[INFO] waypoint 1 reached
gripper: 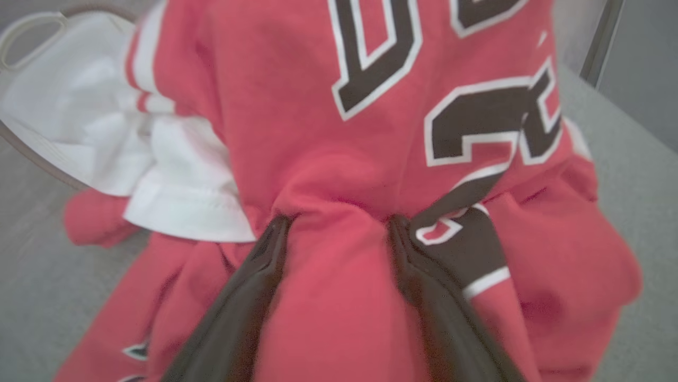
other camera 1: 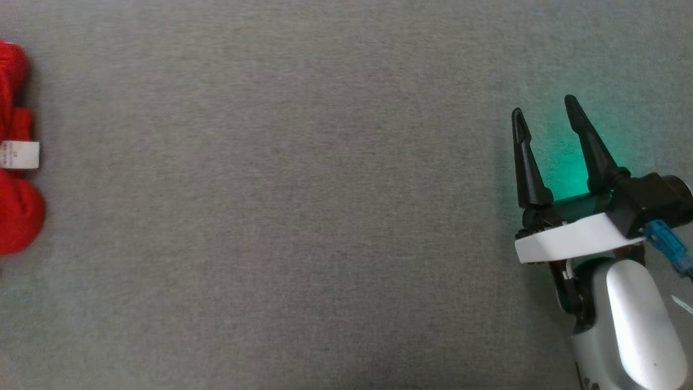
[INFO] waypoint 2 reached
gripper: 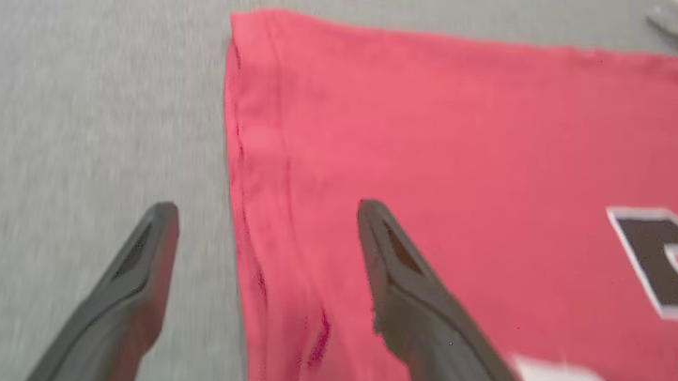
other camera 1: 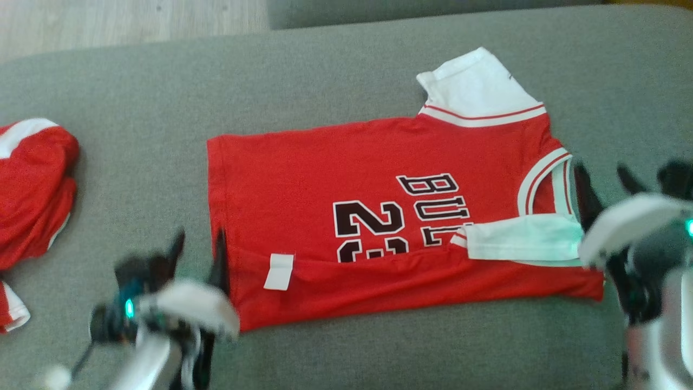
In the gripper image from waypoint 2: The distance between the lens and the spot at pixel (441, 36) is 10 in.
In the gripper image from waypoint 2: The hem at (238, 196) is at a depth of 6 in.
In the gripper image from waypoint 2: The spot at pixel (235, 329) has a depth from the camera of 5 in.
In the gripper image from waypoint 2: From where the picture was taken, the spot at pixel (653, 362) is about 7 in away.
